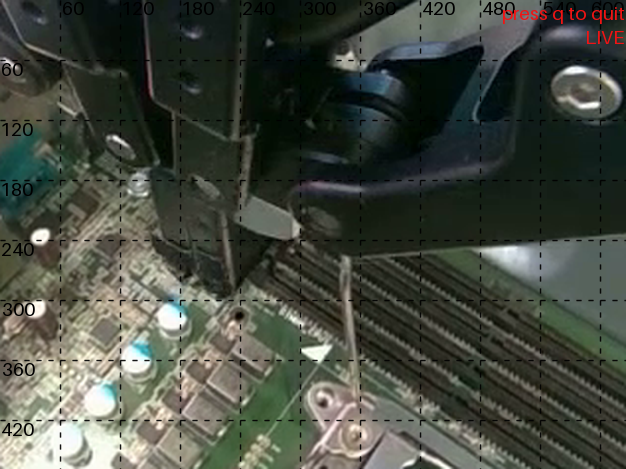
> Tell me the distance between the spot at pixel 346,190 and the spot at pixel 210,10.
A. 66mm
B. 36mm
B. 36mm
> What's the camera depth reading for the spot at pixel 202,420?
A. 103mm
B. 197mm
B. 197mm
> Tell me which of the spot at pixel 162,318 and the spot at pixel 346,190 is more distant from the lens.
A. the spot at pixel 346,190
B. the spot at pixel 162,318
B. the spot at pixel 162,318
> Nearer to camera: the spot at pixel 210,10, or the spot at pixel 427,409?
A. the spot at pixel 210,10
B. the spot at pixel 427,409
A. the spot at pixel 210,10
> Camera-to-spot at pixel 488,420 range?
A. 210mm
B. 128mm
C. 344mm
A. 210mm
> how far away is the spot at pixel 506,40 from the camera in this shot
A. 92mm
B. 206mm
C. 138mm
A. 92mm
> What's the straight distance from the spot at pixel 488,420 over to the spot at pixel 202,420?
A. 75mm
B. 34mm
A. 75mm
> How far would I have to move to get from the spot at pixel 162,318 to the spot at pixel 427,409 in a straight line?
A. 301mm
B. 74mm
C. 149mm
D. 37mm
B. 74mm
